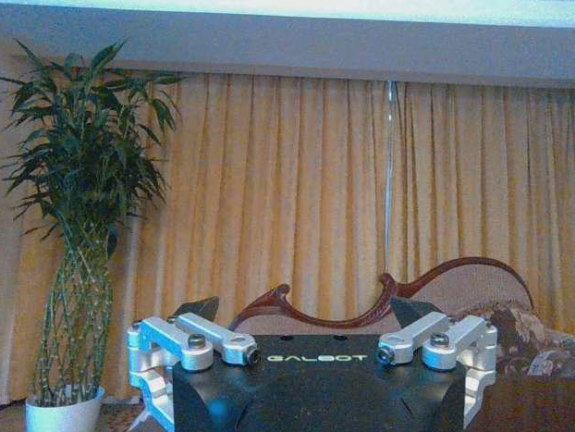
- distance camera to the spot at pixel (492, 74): 2.37 m
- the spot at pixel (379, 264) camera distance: 2.49 m
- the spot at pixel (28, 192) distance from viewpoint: 2.42 m
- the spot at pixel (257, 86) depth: 2.63 m
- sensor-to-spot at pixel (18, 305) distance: 2.40 m
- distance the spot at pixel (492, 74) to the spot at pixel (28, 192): 3.17 m
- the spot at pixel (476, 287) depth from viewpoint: 1.91 m
